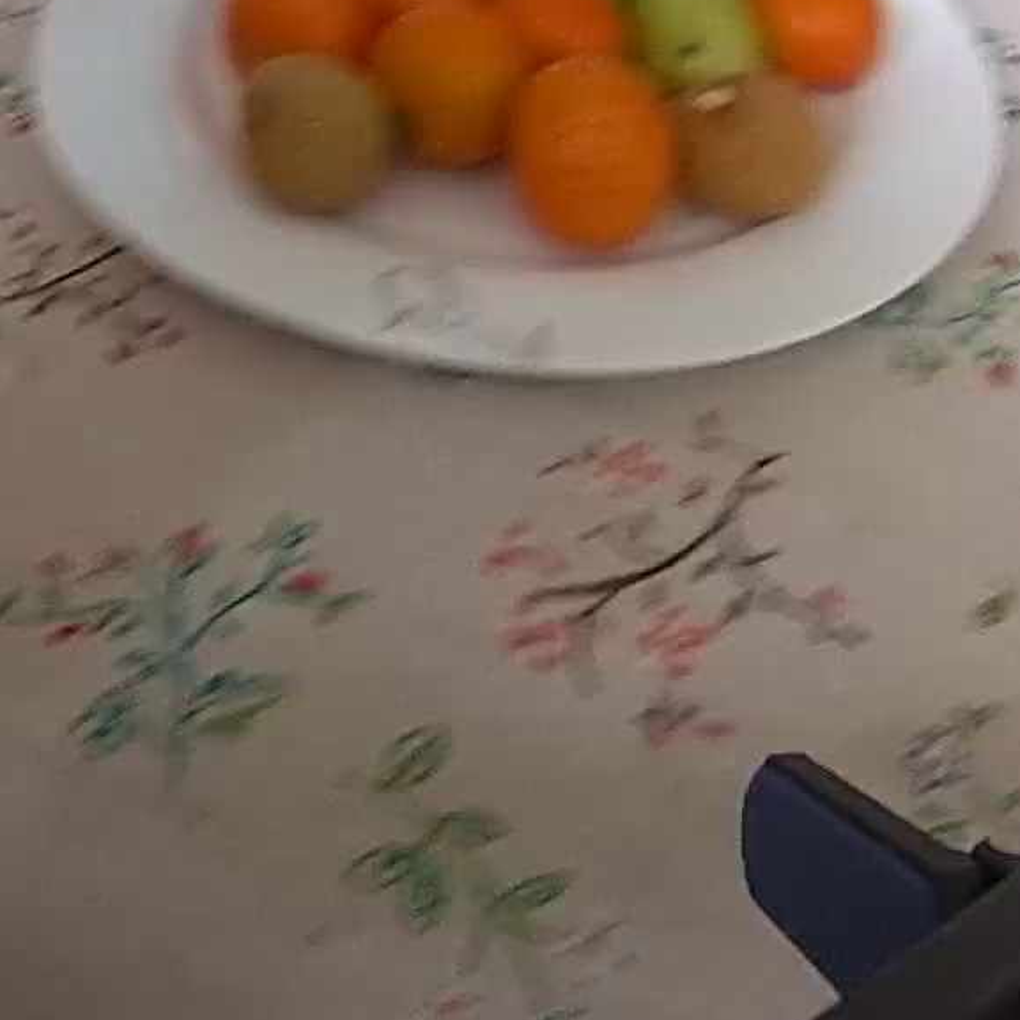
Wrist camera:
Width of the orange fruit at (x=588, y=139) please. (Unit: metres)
0.029 metres
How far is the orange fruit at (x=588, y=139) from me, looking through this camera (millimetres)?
216 millimetres
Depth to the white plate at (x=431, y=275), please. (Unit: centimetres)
22.5 centimetres
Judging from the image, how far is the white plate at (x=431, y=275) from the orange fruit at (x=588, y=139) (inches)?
1.4 inches
